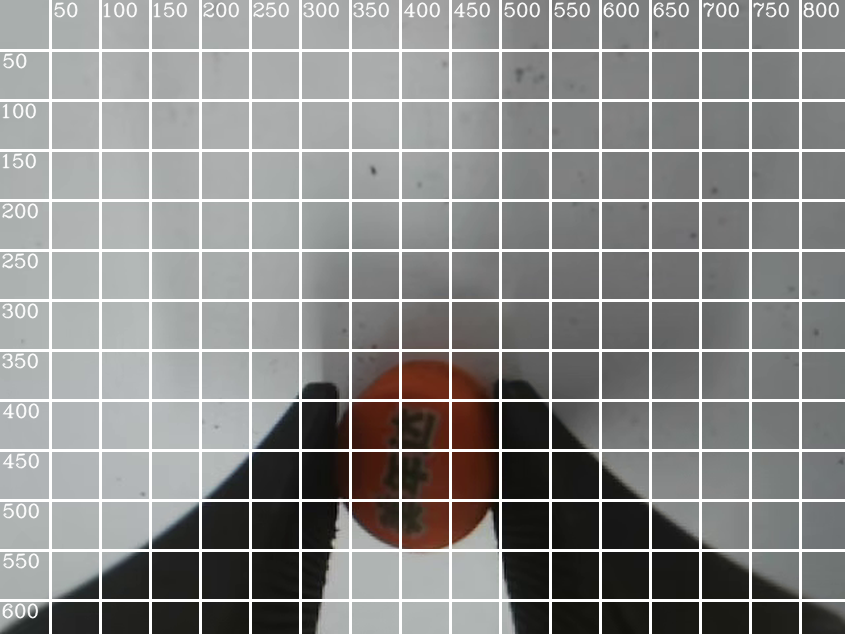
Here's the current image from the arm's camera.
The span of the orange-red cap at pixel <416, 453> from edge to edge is 1 inch.
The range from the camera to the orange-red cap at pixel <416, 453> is 4 inches.
